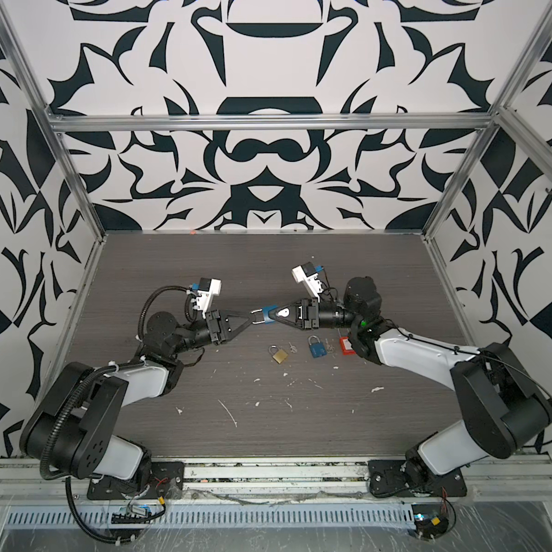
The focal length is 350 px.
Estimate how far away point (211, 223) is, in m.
1.265
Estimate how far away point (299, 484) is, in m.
0.756
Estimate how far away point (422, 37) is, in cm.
81.3
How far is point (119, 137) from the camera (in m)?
1.006
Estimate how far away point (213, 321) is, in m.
0.705
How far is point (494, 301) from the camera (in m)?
0.959
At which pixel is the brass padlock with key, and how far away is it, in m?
(278, 355), 0.947 m
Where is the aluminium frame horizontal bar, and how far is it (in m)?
(275, 122), 0.957 m
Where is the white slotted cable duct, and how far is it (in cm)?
(15, 518), 71.5 cm
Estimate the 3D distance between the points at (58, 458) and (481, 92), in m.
1.201
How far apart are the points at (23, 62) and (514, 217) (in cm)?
126.7
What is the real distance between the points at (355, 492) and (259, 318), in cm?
42.5
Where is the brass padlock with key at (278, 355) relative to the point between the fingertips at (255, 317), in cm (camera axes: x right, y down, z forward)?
6.8, 13.0, 19.0
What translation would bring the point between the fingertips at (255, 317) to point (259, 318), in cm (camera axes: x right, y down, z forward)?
1.0, 0.2, -0.2
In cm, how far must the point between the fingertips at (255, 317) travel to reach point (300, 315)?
9.7
